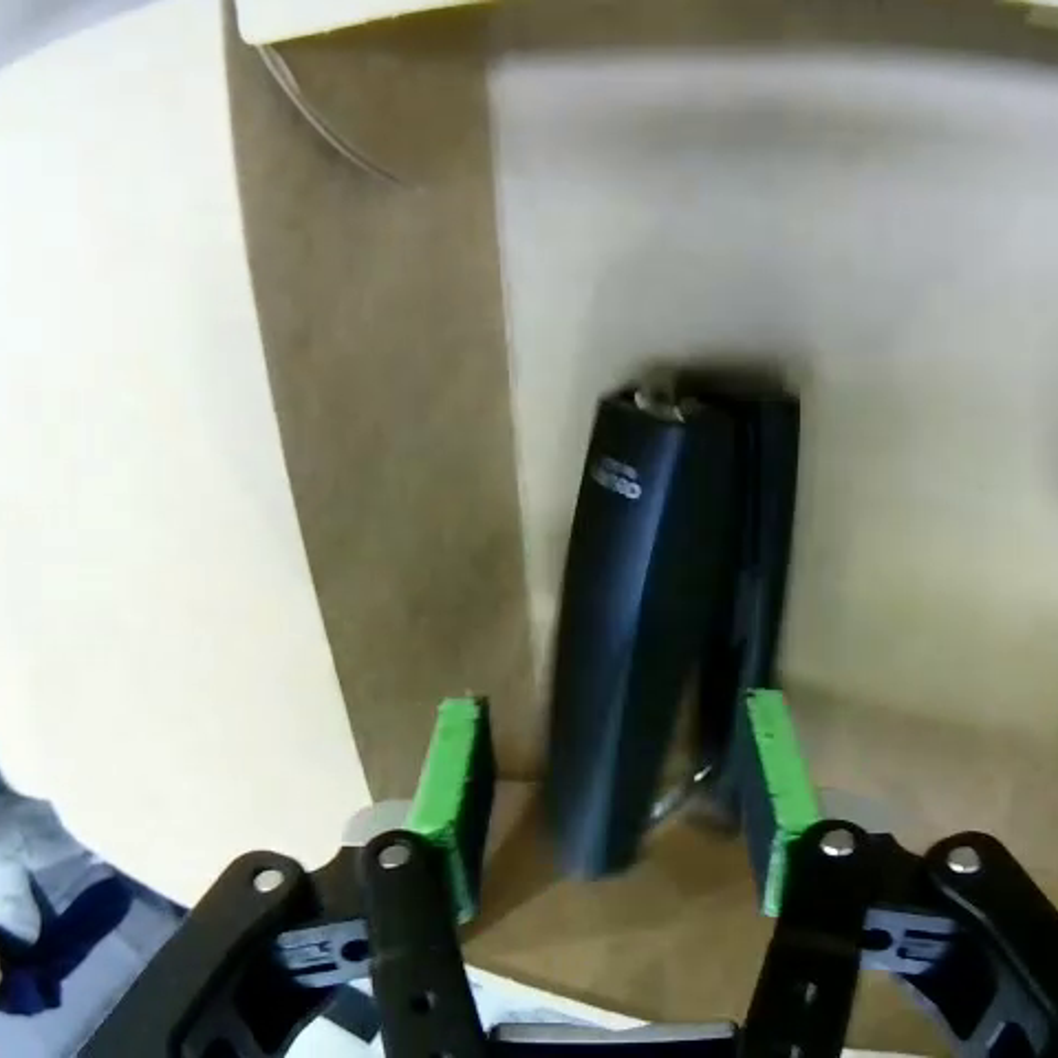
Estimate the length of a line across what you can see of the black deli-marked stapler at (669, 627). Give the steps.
True size ~ 5.5 cm
Edges: (560, 614), (775, 641)
Apparent size = sqrt((775 - 560)**2 + (641 - 614)**2) = 217 px
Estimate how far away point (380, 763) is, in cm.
17.8
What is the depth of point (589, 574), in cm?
18.9
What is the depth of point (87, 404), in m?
0.150
